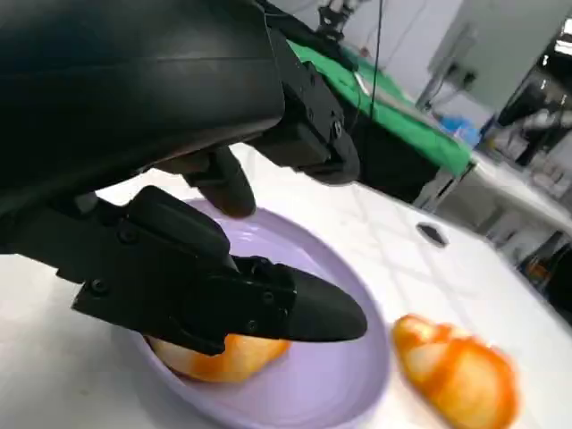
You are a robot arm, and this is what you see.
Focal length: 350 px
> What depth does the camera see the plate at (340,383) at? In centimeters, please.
around 24.0 centimeters
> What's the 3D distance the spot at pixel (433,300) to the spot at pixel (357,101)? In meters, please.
around 0.558 meters
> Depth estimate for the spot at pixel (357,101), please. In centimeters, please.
around 82.3 centimeters
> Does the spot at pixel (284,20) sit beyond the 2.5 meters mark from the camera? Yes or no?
no
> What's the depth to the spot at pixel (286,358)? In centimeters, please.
around 23.6 centimeters
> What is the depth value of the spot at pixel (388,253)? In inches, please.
around 17.5 inches
